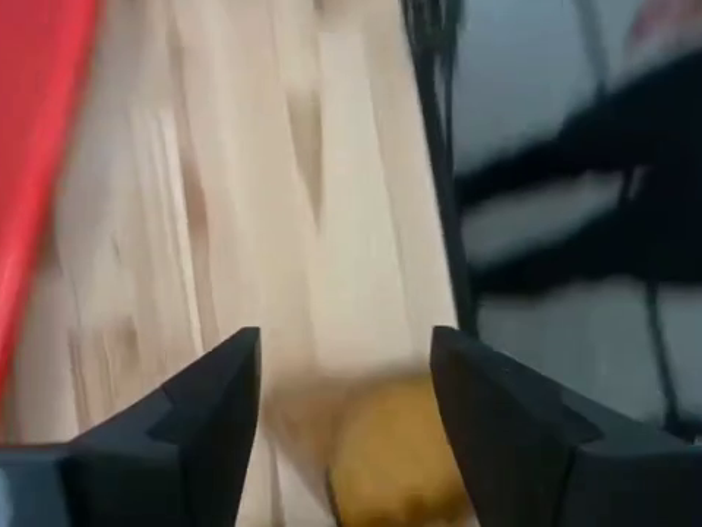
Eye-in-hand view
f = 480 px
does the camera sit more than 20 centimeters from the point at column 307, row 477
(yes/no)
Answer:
yes
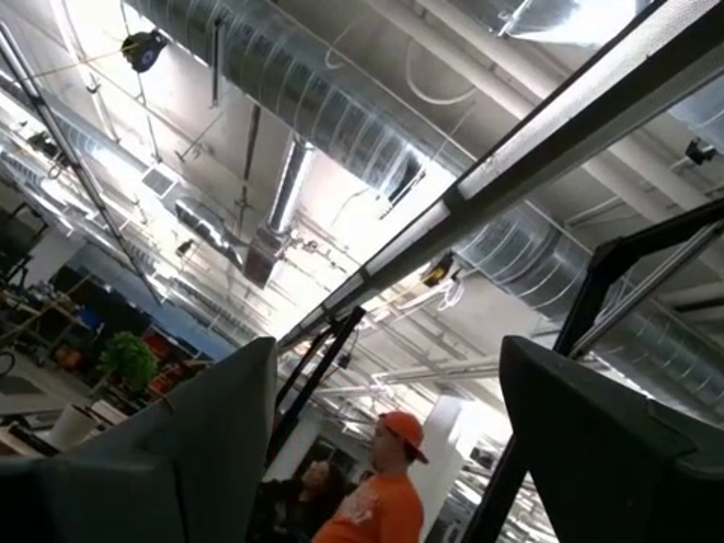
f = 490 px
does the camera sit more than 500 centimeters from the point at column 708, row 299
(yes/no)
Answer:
no
